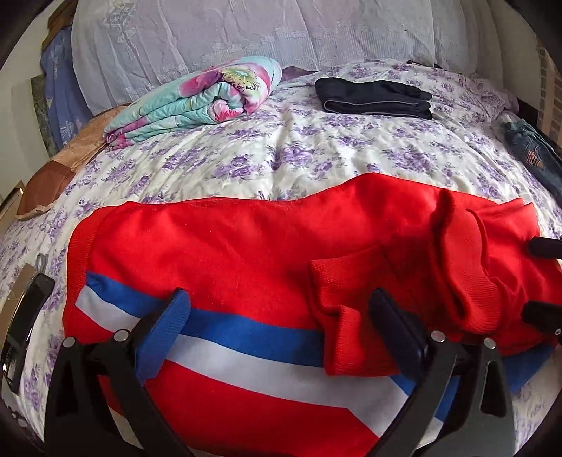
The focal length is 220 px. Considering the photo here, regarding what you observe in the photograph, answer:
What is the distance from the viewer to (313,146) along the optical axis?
0.266 metres

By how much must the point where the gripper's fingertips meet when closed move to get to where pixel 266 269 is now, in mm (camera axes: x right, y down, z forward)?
(-7, -12, -7)

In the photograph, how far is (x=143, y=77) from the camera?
0.584 metres

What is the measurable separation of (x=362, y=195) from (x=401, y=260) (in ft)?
0.209

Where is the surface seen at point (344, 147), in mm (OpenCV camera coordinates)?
(84, -105, 253)

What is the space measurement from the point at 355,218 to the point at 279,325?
90 millimetres

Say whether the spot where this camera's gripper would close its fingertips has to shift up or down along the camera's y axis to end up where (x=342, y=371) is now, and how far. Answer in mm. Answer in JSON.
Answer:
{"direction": "down", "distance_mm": 27}

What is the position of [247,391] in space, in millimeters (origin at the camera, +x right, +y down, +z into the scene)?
(-14, 72, 76)

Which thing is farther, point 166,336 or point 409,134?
point 409,134

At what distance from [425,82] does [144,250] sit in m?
0.820

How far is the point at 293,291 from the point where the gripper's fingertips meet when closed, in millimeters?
17

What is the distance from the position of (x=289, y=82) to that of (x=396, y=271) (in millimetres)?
719

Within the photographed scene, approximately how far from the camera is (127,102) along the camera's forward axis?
64.5 centimetres

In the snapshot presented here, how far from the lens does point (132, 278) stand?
0.101 meters

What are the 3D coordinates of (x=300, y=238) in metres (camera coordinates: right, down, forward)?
(0.013, 0.005, 0.135)

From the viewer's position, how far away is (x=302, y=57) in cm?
58.6

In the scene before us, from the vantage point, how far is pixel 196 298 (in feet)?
0.351

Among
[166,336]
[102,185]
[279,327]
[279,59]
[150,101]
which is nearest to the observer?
[166,336]

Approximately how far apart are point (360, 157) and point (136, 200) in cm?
27.4

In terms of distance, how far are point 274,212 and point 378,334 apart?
0.100 m

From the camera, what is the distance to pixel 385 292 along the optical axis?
0.096 meters

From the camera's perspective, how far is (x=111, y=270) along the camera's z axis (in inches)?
3.97

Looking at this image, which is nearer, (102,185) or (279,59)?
(102,185)

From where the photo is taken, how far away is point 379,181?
6.33 inches

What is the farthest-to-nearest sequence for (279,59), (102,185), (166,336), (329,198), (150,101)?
(279,59) → (150,101) → (102,185) → (329,198) → (166,336)

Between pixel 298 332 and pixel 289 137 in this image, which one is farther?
pixel 289 137

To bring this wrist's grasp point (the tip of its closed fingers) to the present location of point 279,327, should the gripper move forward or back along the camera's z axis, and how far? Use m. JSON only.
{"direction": "back", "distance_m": 0.031}
